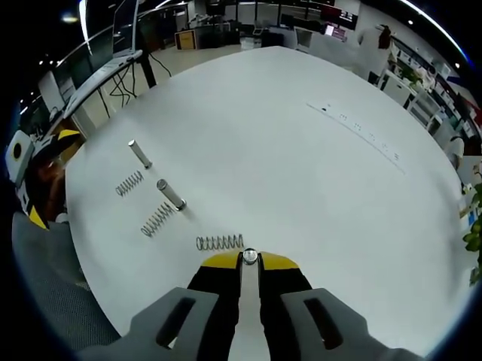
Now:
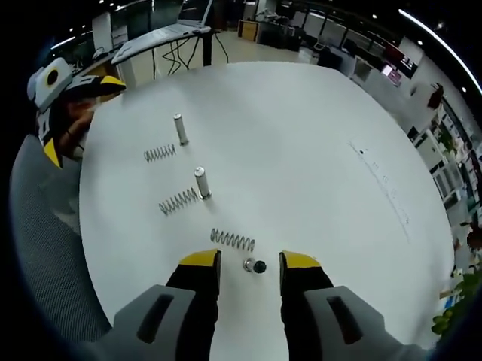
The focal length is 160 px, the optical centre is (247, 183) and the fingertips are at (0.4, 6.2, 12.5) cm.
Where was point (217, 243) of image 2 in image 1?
[205, 250]
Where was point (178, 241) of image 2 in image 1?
[169, 258]
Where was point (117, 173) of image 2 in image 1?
[100, 216]
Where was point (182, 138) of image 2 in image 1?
[145, 162]
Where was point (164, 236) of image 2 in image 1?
[155, 258]
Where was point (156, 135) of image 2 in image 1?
[121, 168]
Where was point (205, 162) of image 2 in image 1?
[171, 178]
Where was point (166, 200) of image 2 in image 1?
[146, 222]
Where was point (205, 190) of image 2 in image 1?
[177, 201]
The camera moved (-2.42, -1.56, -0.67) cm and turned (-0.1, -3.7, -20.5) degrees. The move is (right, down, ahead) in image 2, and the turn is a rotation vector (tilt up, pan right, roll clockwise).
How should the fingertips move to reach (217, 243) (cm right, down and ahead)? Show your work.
Same point in image 1: (205, 250)
Lens distortion: too large to triangulate
Depth by eye ≈ 18.1 cm
Right of the camera ≈ -3.6 cm
Down from the camera ≈ 7.1 cm
From the fingertips = (right, down, depth) − fingertips = (-3.6, 7.1, 18.1) − (0.4, 6.2, 12.5) = (-4.0, 0.9, 5.6) cm
Between the fingers? no
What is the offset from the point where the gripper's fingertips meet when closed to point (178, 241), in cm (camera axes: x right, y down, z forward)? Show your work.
Same point in image 1: (169, 258)
Lens distortion: too large to triangulate
Depth by eye ≈ 17.4 cm
Right of the camera ≈ -8.4 cm
Down from the camera ≈ 7.0 cm
From the fingertips = (right, down, depth) − fingertips = (-8.4, 7.0, 17.4) − (0.4, 6.2, 12.5) = (-8.8, 0.8, 4.9) cm
Between the fingers? no
